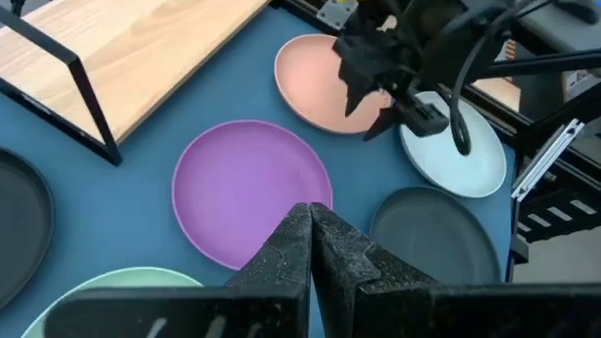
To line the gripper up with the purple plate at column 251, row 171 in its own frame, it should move 5.3 centimeters to the left and 10.1 centimeters down.
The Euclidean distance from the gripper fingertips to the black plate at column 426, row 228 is 39.5 centimeters.
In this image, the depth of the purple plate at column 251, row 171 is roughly 42.1 centimeters.
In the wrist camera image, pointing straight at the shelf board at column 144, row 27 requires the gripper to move up.
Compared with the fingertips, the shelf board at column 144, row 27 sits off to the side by 19.8 centimeters to the left.
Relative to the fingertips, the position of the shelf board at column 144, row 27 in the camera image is higher.
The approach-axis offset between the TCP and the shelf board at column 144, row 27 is 36.9 centimeters.
